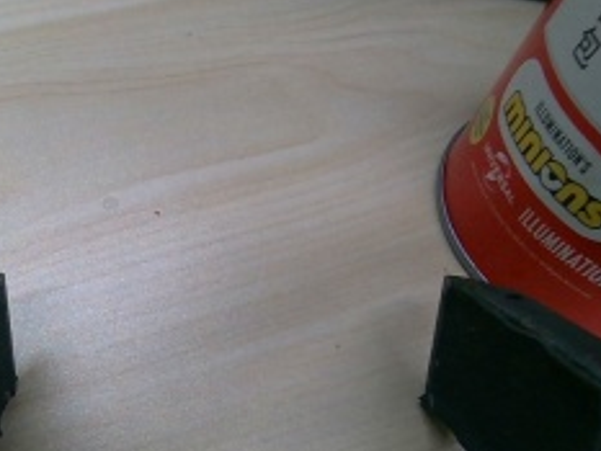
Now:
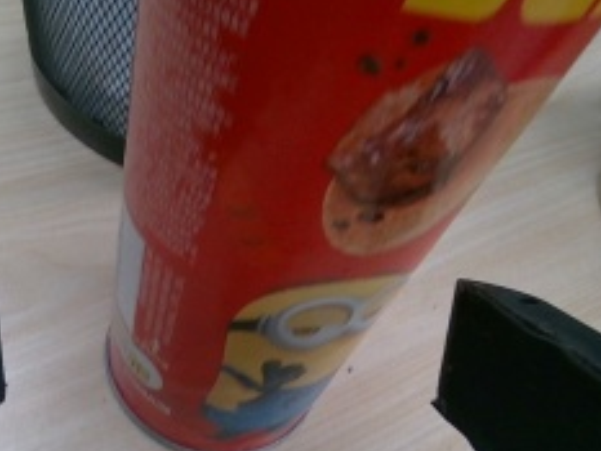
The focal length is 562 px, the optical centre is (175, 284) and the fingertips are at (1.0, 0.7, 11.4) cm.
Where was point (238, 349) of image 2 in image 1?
out of view
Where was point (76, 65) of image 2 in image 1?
out of view
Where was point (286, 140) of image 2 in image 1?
out of view
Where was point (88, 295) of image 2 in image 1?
[400, 127]
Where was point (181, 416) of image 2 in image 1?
out of view
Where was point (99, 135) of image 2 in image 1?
out of view
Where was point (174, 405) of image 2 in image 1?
out of view
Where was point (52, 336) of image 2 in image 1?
[357, 176]
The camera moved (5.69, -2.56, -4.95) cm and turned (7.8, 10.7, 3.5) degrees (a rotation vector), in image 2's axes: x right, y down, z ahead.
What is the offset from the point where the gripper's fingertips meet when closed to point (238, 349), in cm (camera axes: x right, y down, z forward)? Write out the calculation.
In image 1: out of view, so can't triangulate
Estimated depth ≈ 12.0 cm
Right of the camera = (x − centre x) × depth / focal length = (238 − 175) × 12.0 / 562 = 1.3 cm
Down from the camera = (y − centre y) × depth / focal length = (349 − 284) × 12.0 / 562 = 1.4 cm
Offset = (right, down, depth) − fingertips = (1.3, 1.4, 12.0) − (1.0, 0.7, 11.4) = (0.3, 0.7, 0.6) cm
Would closing now pinch that exact spot? yes
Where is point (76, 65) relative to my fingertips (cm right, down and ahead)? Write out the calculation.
In image 1: out of view, so can't triangulate
Estimated depth ≈ 21.6 cm
Right of the camera = (x − centre x) × depth / focal length = (76 − 175) × 21.6 / 562 = -3.8 cm
Down from the camera = (y − centre y) × depth / focal length = (65 − 284) × 21.6 / 562 = -8.4 cm
Offset = (right, down, depth) − fingertips = (-3.8, -8.4, 21.6) − (1.0, 0.7, 11.4) = (-4.8, -9.1, 10.2) cm
Would closing now pinch that exact spot? no
